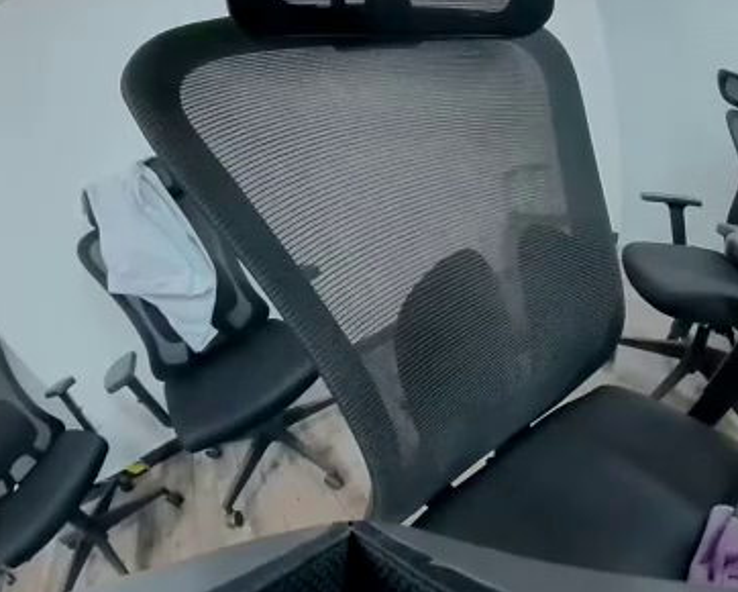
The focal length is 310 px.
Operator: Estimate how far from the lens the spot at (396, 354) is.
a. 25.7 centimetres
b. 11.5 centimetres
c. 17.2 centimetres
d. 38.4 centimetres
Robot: a.
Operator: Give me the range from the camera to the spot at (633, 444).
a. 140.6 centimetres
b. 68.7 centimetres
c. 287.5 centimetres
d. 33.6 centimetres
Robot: d.
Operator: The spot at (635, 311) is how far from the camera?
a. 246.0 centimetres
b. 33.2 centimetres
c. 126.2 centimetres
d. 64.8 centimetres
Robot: c.
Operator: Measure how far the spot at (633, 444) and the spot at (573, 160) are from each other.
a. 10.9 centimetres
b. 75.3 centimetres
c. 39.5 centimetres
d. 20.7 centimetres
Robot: c.
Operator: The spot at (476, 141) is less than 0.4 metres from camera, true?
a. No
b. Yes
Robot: b.
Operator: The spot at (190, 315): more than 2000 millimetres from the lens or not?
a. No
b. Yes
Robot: a.
